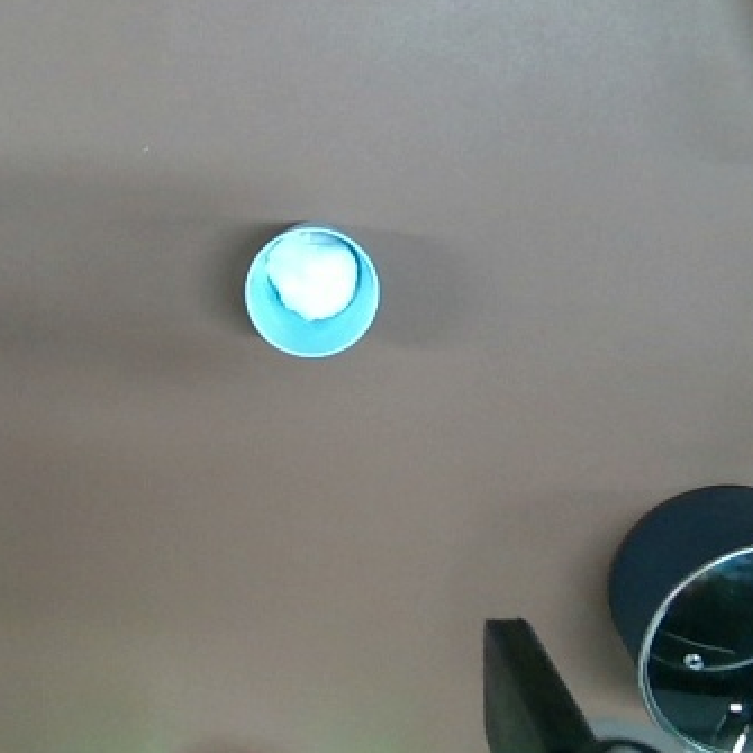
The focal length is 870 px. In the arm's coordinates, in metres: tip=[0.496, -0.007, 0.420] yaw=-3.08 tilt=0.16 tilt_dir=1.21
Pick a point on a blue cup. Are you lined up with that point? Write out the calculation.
Blue cup: pixel (300, 336)
Where the gripper would land: (307, 243)
Error right in the picture ≈ -0.005 m
Error up in the picture ≈ -0.057 m
Picture right, in the arm's axes = (cos(yaw), sin(yaw)) = (cos(-3.08), sin(-3.08)) = (-0.998, -0.062)
Picture up, in the arm's axes = (-sin(yaw), cos(yaw)) = (0.062, -0.998)
Move = error right · picture right + error up · picture up = -0.005 · (-0.998, -0.062) + (-0.057) · (0.062, -0.998) = (0.001, 0.057) m
New position = tip + move = (0.496, -0.007) + (0.001, 0.057) = (0.497, 0.050) m
Distance to move = √(0.001² + 0.057²) = 0.057 m
Lined up (within 0.02 m)? 0.057 ≥ 0.02, so no
